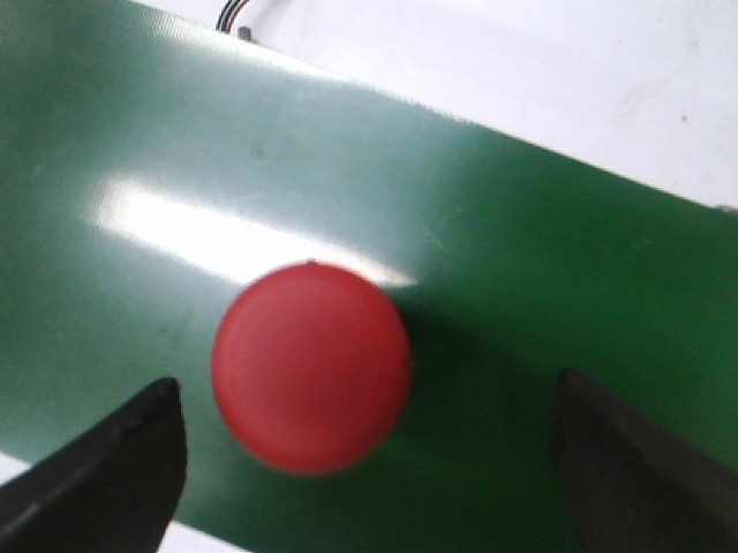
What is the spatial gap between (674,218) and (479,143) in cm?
6.5

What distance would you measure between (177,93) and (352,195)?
6.7cm

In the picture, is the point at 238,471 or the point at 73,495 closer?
the point at 73,495

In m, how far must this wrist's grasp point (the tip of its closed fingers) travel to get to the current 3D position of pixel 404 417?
0.064

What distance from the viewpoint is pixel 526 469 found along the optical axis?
6.90 inches

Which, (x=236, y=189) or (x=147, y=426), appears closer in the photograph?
(x=147, y=426)

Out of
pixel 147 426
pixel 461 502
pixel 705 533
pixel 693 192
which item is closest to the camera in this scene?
pixel 705 533

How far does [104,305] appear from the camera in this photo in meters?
0.183

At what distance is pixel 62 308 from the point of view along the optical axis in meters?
0.184

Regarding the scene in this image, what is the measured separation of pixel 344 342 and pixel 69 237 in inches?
4.81

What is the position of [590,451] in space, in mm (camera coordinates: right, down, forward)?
(39, 33, 100)

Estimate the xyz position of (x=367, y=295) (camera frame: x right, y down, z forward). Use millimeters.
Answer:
(0, 6, 113)

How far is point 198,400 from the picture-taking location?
18.0 centimetres

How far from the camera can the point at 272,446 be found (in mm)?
106

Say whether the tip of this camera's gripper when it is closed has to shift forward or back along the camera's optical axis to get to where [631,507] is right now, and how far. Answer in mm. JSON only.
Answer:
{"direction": "back", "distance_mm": 29}

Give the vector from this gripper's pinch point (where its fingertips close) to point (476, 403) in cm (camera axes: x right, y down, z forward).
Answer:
(3.2, 1.2, 6.1)

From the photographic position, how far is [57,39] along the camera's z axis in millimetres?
192

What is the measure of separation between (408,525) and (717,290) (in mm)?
120

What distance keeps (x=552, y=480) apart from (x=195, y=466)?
0.362ft

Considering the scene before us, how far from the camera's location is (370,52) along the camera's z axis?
0.259 m

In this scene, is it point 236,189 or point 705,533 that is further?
point 236,189

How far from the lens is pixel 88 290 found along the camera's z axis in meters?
0.184

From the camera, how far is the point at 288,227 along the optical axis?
184 mm

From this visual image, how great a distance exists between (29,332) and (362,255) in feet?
0.358

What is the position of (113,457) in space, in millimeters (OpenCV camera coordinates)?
(-38, 29, 86)

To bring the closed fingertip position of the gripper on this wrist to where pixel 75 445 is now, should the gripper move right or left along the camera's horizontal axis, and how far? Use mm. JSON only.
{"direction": "left", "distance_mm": 47}

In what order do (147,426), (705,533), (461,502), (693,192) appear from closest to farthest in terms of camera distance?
1. (705,533)
2. (147,426)
3. (461,502)
4. (693,192)
